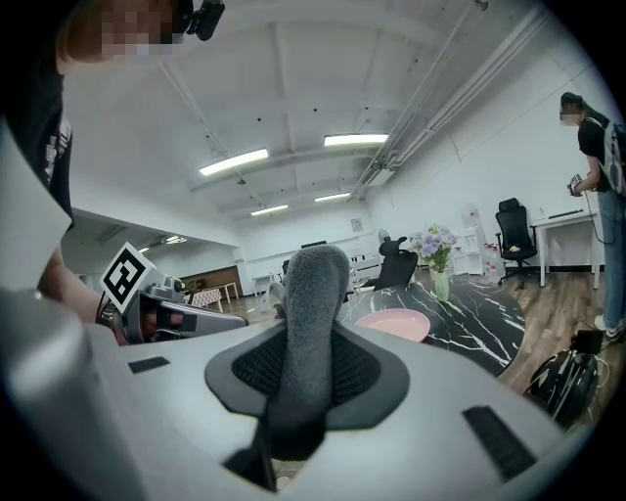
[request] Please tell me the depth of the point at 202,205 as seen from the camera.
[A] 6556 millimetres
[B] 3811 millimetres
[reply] [B] 3811 millimetres
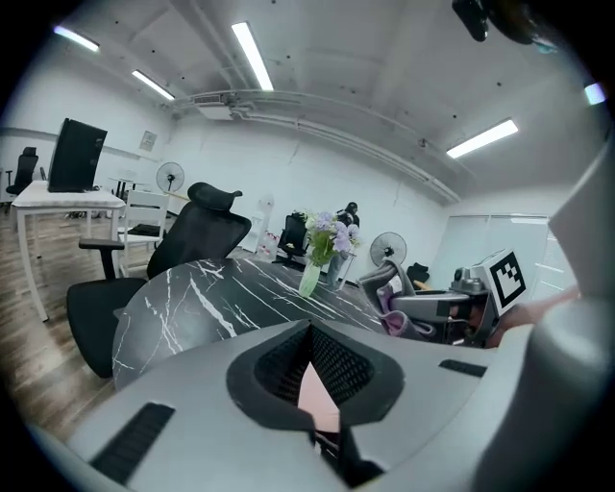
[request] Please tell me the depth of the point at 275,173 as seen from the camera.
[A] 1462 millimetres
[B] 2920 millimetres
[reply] [B] 2920 millimetres
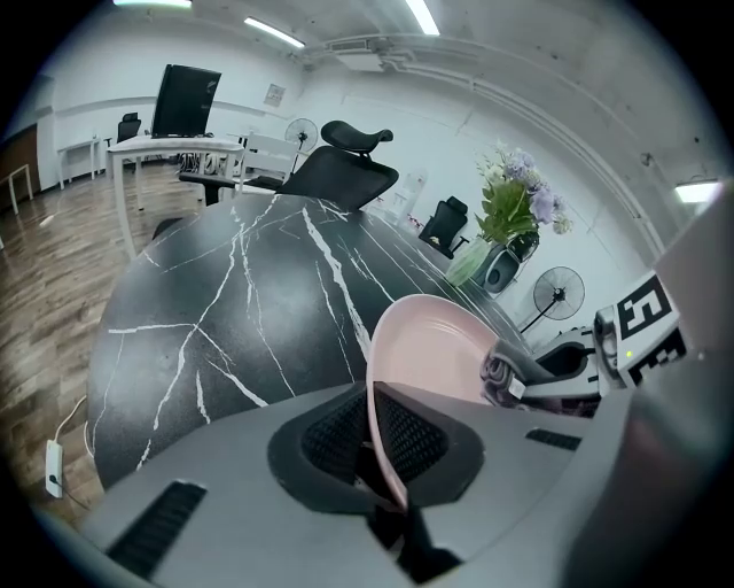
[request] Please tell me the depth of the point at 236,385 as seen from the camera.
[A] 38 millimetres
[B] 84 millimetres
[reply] [B] 84 millimetres
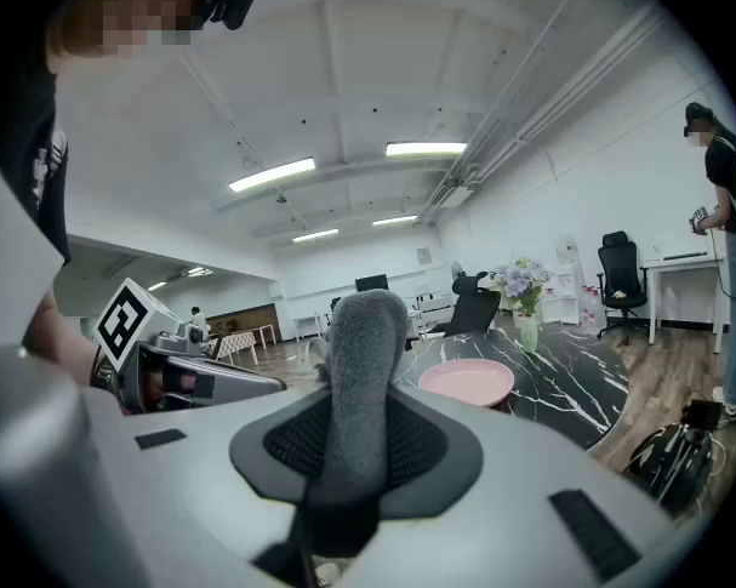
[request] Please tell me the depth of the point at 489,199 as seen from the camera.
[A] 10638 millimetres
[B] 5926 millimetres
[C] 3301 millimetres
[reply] [C] 3301 millimetres
